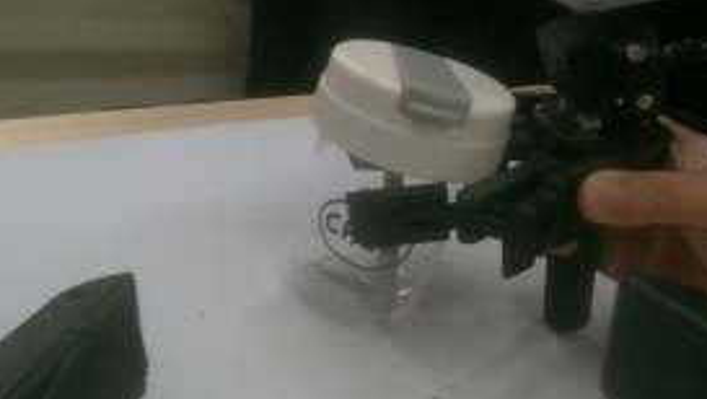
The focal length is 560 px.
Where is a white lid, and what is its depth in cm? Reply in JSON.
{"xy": [413, 110], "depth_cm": 20.1}
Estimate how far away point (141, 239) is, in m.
0.301
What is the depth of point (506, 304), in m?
0.315
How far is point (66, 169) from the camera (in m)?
0.350
